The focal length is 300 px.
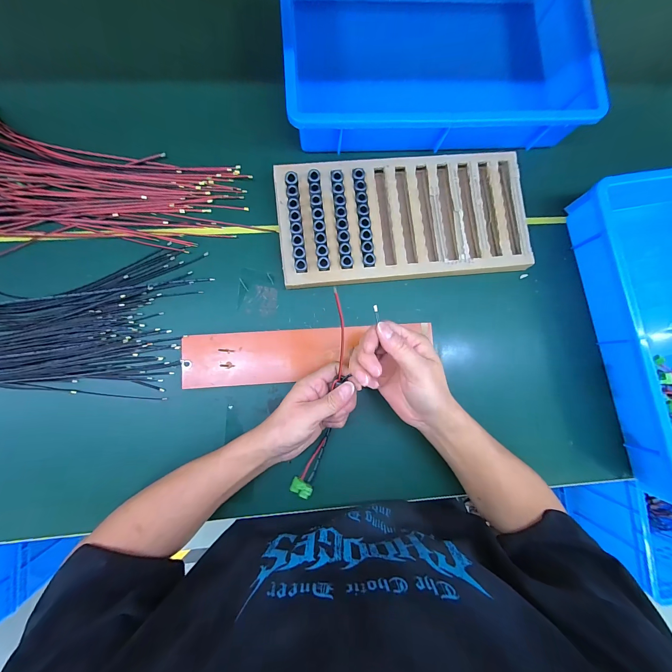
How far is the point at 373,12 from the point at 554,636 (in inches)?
31.32

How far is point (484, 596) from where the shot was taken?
9.87 inches

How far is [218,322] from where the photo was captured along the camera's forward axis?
42.2 cm

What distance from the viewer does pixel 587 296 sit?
0.445 m

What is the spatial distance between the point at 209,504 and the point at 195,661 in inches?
5.78

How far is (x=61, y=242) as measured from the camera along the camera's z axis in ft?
1.349

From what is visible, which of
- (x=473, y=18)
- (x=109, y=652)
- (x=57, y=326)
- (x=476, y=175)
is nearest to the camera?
(x=109, y=652)

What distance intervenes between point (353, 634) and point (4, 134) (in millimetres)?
699

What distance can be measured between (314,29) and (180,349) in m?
0.528

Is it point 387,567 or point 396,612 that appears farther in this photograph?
point 387,567

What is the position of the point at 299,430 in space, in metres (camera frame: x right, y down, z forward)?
(-0.040, 0.105, 0.334)

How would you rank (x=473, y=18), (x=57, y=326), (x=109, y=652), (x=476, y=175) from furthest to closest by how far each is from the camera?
(x=473, y=18), (x=476, y=175), (x=57, y=326), (x=109, y=652)

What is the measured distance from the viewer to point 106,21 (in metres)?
0.475

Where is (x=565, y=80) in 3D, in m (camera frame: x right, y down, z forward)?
(0.335, -0.374, 0.441)

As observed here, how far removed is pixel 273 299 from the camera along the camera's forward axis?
0.430 m

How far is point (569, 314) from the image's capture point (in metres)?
0.448

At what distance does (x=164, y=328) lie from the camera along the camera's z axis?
410 millimetres

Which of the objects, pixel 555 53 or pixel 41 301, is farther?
pixel 555 53

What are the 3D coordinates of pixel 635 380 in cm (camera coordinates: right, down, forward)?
(38.6, 5.7, 38.9)

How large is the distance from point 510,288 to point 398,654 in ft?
1.433

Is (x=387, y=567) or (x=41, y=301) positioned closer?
(x=387, y=567)

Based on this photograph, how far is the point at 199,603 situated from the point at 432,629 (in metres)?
0.199

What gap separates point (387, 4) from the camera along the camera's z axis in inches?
19.17
